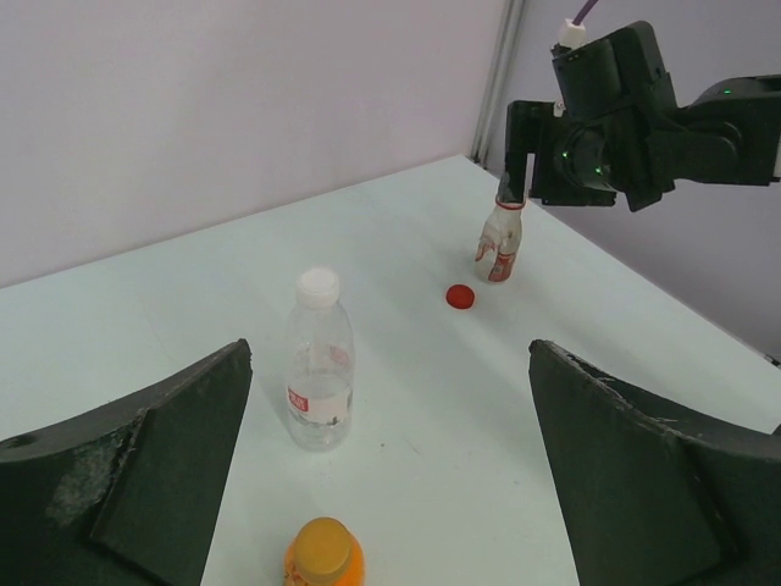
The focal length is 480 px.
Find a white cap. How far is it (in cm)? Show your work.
Position in the image: (319, 283)
Edge pixels: (297, 287), (339, 287)
Size in pixels = 339 − 297 = 42 px
Physical size ≈ 3.3 cm
Depth = focal length × physical size ÷ size in pixels = 480 × 3.3 ÷ 42 = 37.7 cm
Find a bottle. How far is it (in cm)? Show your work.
Position in the image: (321, 353)
Edge pixels: (288, 358), (353, 358)
Size in pixels = 353 − 288 = 65 px
Physical size ≈ 5.6 cm
Depth = focal length × physical size ÷ size in pixels = 480 × 5.6 ÷ 65 = 41.4 cm
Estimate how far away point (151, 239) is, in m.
0.705
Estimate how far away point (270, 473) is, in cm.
48.3
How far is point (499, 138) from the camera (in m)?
0.997
